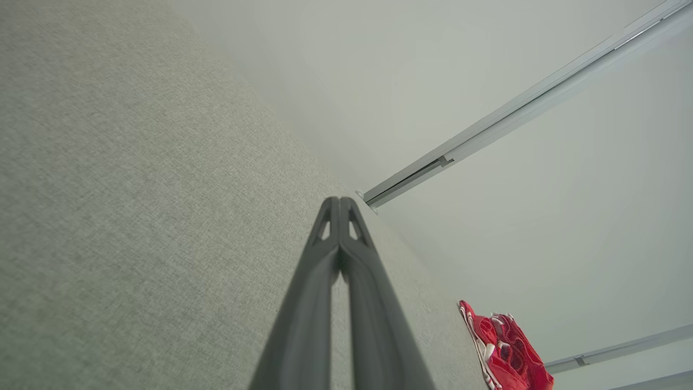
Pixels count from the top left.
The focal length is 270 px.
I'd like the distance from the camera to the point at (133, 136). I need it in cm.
19.4 cm.
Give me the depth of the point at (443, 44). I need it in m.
0.578 m.
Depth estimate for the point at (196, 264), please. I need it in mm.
180 mm.
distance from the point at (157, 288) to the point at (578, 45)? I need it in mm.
806 mm.
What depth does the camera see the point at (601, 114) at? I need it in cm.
59.9 cm.
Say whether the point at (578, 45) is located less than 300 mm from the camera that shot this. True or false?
False.
